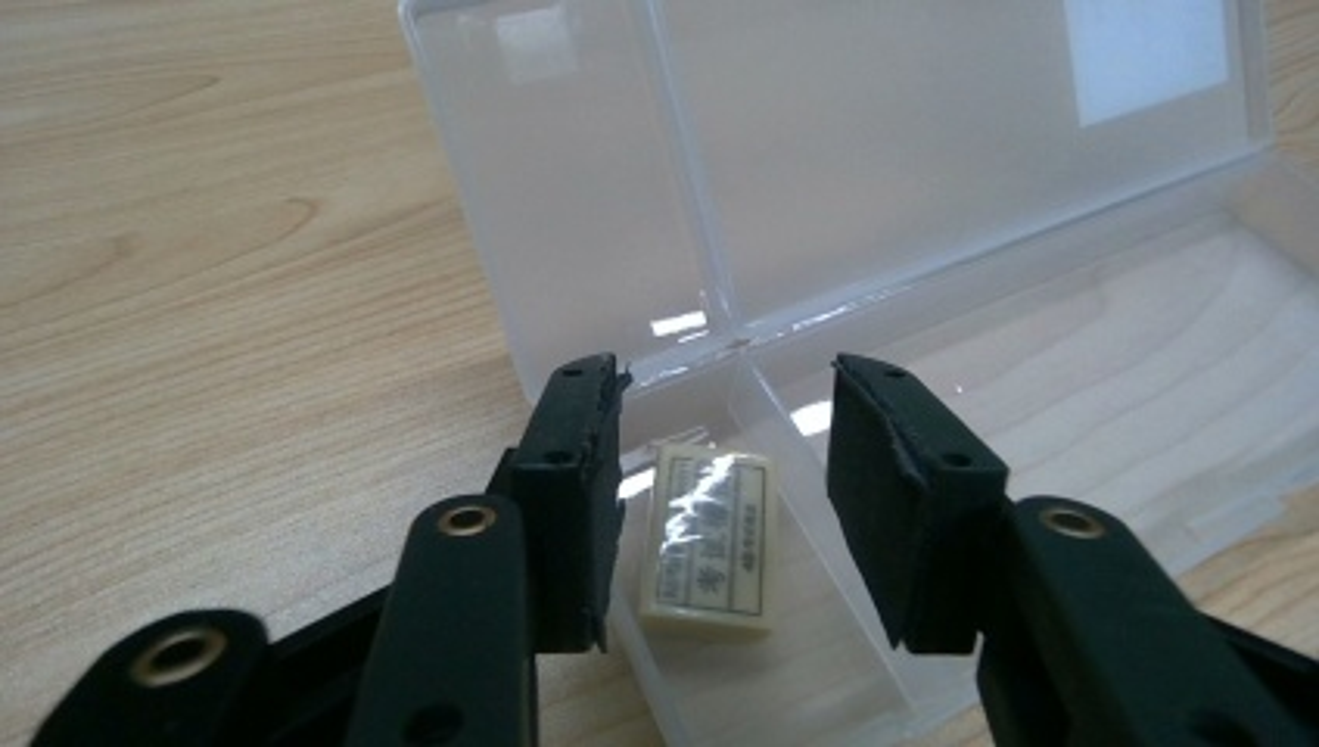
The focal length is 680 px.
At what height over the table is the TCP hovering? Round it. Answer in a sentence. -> The fingertips are 0.03 meters off the table.
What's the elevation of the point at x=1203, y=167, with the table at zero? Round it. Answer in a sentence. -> The point at x=1203, y=167 is 0.02 meters above the table.
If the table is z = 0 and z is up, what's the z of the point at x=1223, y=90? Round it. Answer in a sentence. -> Relative to the table, the height of the point at x=1223, y=90 is 0.03 meters.
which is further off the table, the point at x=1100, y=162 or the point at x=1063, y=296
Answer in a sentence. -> The one that's higher is the point at x=1100, y=162.
